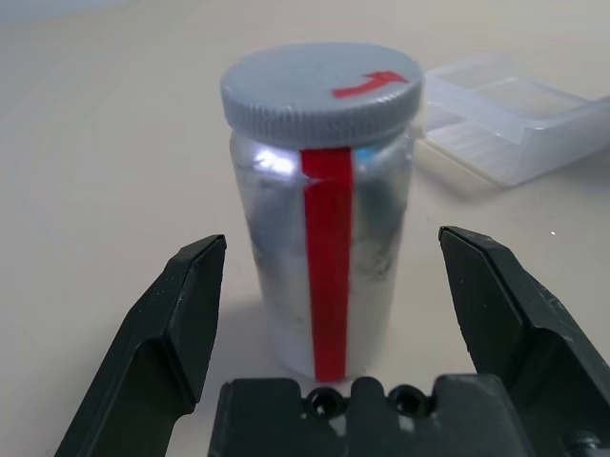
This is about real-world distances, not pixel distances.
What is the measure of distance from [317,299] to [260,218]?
0.03m

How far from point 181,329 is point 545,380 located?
78 millimetres

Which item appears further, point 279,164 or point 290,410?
point 279,164

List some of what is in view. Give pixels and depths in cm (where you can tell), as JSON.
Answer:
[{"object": "box", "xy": [515, 119]}, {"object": "bottle", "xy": [324, 205], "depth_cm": 9.0}]

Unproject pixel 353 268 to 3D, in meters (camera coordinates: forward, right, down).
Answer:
(0.108, 0.013, 0.011)

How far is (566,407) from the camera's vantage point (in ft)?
0.23

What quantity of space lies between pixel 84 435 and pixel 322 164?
0.07 m

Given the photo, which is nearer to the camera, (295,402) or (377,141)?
(295,402)

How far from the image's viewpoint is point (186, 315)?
88 mm

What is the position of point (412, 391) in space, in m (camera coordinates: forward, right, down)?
(0.062, 0.017, 0.027)

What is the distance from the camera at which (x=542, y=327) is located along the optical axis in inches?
2.94

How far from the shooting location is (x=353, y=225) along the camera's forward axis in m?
0.10

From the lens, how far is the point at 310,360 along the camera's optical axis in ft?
0.46

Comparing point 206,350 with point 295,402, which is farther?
point 206,350

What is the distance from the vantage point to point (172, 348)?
79 millimetres

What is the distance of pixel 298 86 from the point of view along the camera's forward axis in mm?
87

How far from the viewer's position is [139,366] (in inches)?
2.95

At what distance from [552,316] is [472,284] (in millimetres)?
24
